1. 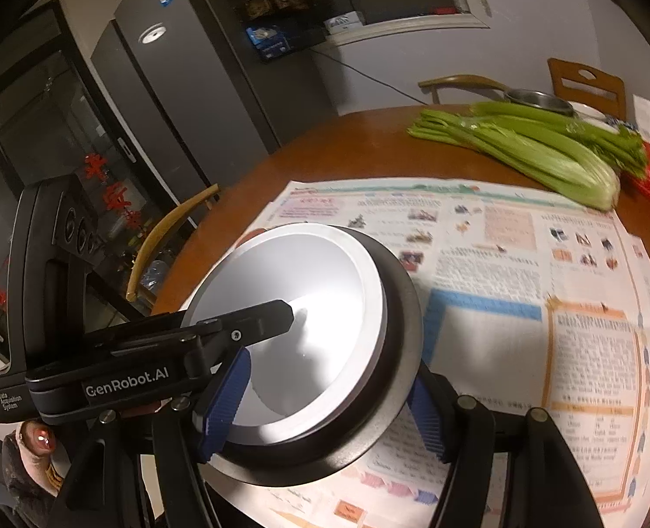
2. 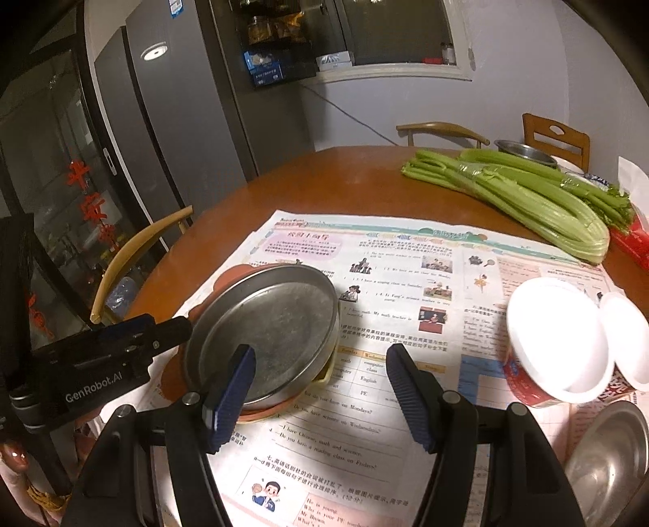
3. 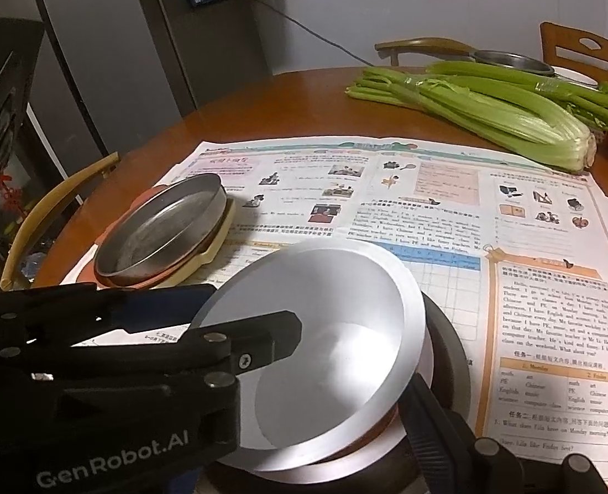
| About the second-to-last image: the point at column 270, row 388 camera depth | 15.6cm |
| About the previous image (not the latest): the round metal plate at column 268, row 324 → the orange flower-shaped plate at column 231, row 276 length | 7.5cm |
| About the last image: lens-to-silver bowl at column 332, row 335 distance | 16.4cm |
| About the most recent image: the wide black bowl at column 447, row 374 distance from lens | 13.5cm |
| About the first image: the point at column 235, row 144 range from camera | 98.7cm |
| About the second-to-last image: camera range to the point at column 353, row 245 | 30.1cm |
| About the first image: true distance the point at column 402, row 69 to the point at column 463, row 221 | 124.6cm |
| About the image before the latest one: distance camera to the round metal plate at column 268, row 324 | 21.0cm |
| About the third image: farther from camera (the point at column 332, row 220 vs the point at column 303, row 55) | the point at column 303, row 55 |
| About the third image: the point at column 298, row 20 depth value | 125.3cm |
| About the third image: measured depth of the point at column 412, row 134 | 40.0cm |
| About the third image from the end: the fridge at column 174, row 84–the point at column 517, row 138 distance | 119.4cm |
